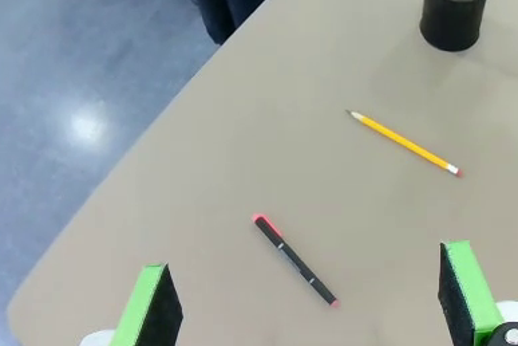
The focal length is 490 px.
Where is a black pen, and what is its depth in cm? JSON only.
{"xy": [295, 259], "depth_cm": 51.4}
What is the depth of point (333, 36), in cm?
65.3
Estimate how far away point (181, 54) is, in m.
1.90
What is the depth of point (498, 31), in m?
0.62
